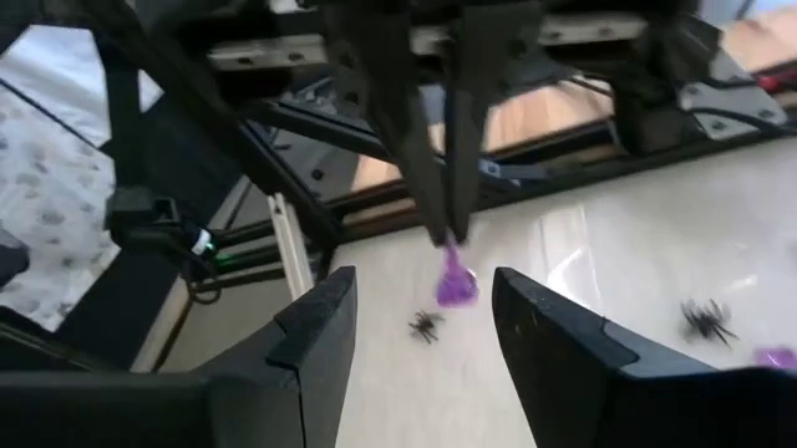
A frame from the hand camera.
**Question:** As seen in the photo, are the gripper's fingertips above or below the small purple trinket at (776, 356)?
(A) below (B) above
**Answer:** B

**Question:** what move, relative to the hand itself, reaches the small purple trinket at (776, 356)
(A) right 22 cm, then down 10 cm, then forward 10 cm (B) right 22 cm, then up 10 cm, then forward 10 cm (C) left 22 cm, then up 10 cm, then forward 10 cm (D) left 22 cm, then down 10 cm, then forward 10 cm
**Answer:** A

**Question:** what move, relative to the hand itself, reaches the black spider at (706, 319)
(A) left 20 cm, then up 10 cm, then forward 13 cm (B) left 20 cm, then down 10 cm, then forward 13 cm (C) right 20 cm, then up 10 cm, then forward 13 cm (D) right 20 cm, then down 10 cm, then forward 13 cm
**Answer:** D

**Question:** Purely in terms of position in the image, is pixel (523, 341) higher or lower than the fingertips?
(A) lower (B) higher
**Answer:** A

